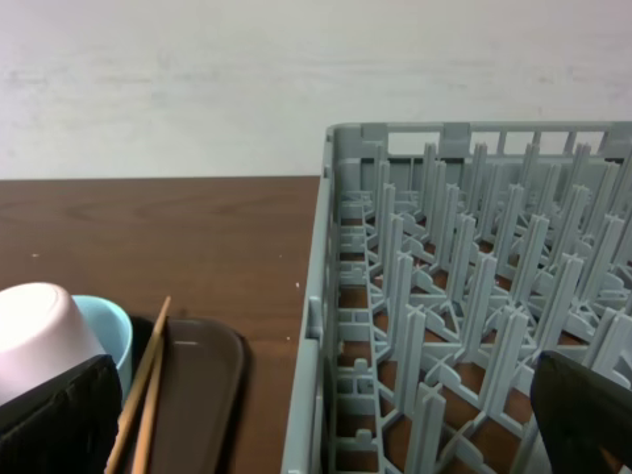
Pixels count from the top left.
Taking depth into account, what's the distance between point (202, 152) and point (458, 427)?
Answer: About 49.1 cm
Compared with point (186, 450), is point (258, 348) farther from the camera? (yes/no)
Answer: Yes
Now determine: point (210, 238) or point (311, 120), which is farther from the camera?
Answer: Point (311, 120)
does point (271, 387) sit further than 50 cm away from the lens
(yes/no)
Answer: No
